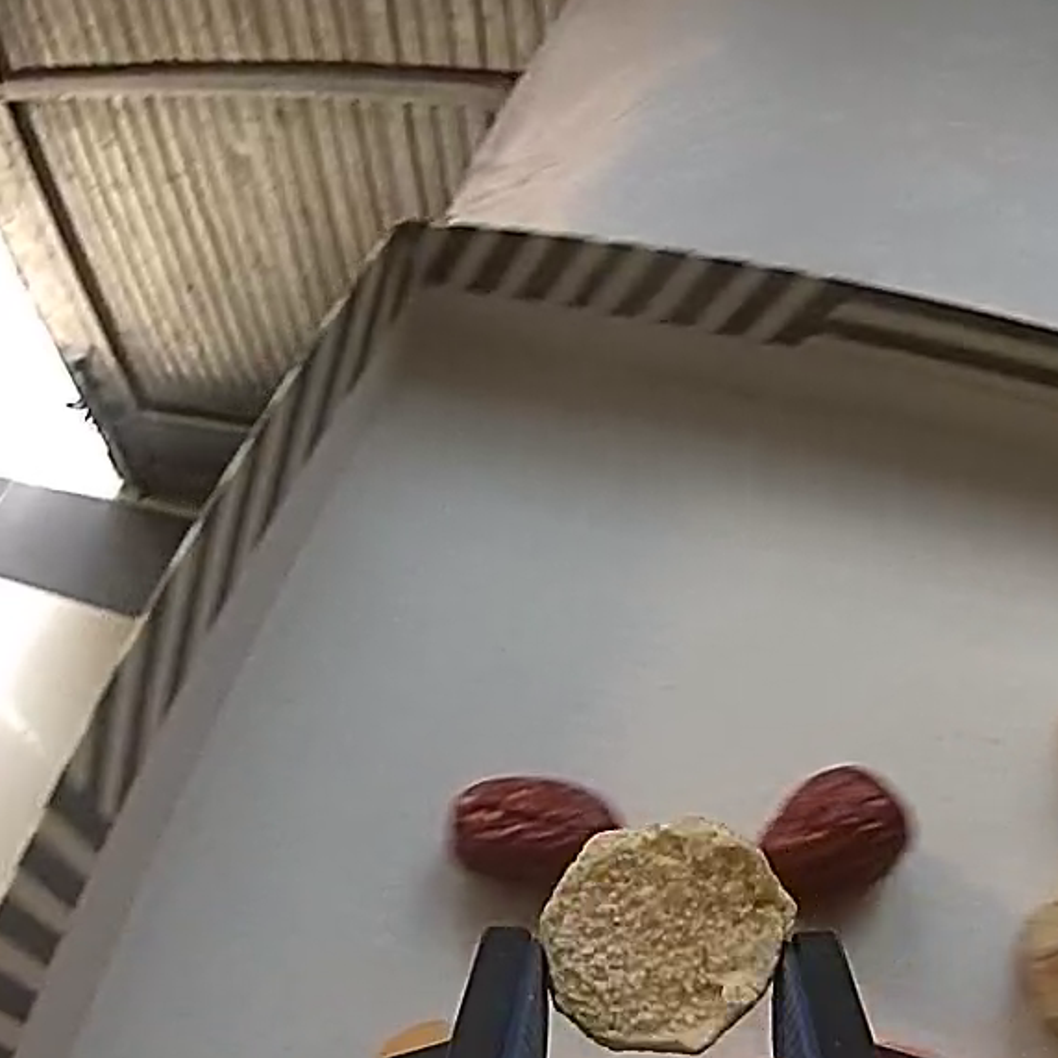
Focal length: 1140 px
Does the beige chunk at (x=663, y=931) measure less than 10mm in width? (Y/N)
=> N
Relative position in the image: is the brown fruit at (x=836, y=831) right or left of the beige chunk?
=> right
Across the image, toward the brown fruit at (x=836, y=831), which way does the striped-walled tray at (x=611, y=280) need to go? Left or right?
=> right
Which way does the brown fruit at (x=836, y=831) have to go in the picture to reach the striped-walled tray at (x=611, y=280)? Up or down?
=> up
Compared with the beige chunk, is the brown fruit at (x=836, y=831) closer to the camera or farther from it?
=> farther
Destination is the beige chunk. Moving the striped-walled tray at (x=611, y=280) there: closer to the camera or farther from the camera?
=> closer
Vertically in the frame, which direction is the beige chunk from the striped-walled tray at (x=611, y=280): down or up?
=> down
